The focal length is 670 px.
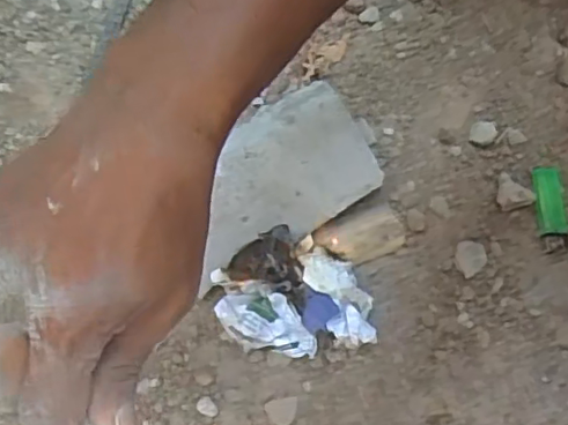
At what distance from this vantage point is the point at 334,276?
0.550 metres

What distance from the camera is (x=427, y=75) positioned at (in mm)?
656

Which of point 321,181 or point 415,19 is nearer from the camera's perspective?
point 321,181

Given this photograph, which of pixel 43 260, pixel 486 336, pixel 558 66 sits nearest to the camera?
pixel 43 260

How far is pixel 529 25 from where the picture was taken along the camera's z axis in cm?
67.5

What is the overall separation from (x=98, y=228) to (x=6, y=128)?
1.539ft

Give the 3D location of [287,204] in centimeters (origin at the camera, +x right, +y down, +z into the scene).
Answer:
(0.3, -0.7, 57.9)

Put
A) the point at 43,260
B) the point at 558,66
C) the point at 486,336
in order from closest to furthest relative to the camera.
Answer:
the point at 43,260 < the point at 486,336 < the point at 558,66

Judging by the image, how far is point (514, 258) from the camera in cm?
59.4

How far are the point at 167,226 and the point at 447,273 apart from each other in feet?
1.302

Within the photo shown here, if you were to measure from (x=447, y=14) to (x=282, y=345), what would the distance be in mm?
372

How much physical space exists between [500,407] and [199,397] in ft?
0.828

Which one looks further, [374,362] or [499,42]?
[499,42]

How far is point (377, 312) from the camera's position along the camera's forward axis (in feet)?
1.942

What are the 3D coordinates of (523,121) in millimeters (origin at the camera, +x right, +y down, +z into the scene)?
(231, -88, 639)

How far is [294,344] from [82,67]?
13.55 inches

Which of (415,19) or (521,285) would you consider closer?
(521,285)

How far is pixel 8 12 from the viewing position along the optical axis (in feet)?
2.263

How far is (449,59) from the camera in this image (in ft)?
2.163

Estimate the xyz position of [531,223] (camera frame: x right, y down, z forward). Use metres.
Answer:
(0.226, 0.010, 0.606)

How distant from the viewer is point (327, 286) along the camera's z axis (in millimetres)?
543

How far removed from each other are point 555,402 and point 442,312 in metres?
0.117

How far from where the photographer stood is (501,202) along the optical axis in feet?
1.968
